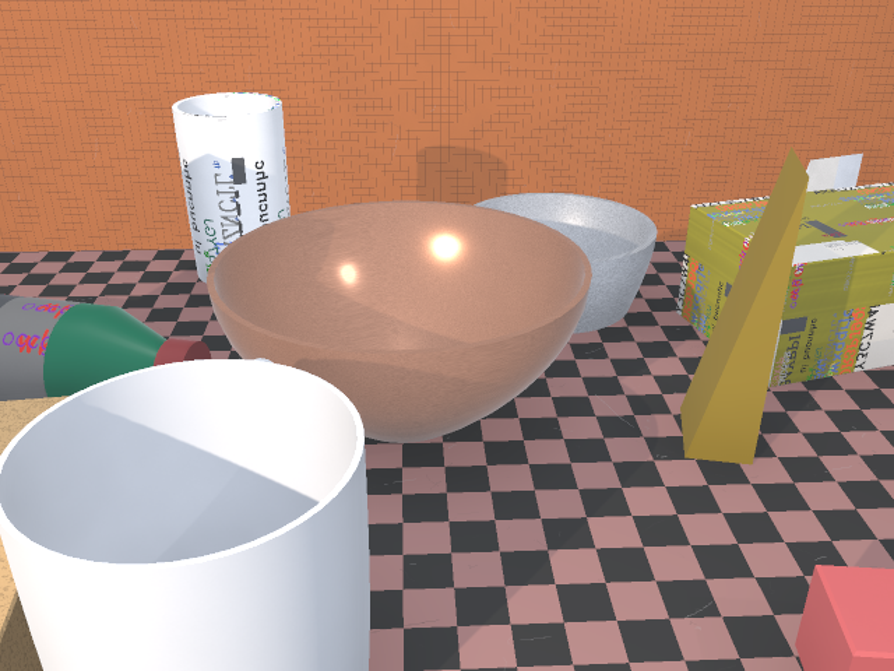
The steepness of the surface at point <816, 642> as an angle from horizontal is 90 deg.
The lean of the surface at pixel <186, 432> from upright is 0 deg.
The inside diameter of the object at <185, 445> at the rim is 0.088 m.
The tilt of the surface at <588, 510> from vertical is 90 deg.
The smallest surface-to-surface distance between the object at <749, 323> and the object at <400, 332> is 0.060 m.
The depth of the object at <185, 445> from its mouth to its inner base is 0.088 m.
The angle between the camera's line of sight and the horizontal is 28 deg.
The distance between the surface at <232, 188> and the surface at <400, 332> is 0.141 m.
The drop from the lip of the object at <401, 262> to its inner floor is 0.071 m.
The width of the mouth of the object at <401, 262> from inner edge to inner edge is 0.158 m.
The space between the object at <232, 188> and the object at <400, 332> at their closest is 0.084 m.
